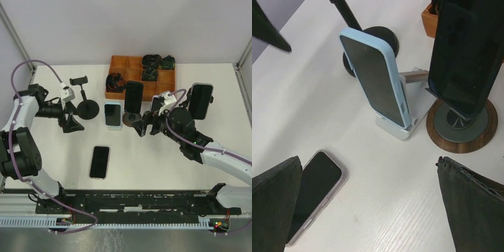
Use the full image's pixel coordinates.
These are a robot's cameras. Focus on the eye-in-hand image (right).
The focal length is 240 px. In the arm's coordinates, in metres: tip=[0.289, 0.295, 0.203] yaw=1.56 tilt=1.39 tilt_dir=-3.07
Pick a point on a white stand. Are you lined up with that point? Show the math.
White stand: pixel (405, 135)
Spot straight below the gripper: (430, 212)
Error right in the picture: about -0.022 m
Error up in the picture: about 0.111 m
Picture right, in the arm's axes = (cos(yaw), sin(yaw)) = (cos(1.56), sin(1.56)) = (0.011, 1.000)
Picture up, in the arm's axes = (-sin(yaw), cos(yaw)) = (-1.000, 0.011)
Move = error right * picture right + error up * picture up = -0.022 * (0.011, 1.000) + 0.111 * (-1.000, 0.011) = (-0.111, -0.021) m
New position = tip + move = (0.289, 0.295) + (-0.111, -0.021) = (0.178, 0.274) m
Length of the move = sqrt((-0.111)^2 + (-0.021)^2) = 0.113 m
Lined up (within 0.02 m)? 0.113 >= 0.02, so no
